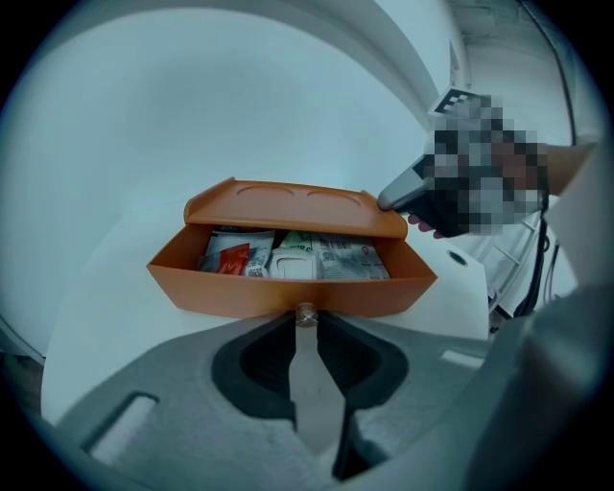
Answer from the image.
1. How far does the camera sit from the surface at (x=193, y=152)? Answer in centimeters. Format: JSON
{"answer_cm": 27.3}
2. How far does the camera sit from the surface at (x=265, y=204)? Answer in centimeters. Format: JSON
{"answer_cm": 14.7}
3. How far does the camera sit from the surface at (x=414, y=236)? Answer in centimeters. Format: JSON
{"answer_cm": 36.2}
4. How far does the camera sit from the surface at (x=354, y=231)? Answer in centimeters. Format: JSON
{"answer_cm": 13.6}
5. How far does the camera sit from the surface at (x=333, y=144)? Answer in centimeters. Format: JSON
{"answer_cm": 47.4}
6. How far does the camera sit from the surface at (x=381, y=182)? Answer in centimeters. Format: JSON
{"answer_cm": 75.9}
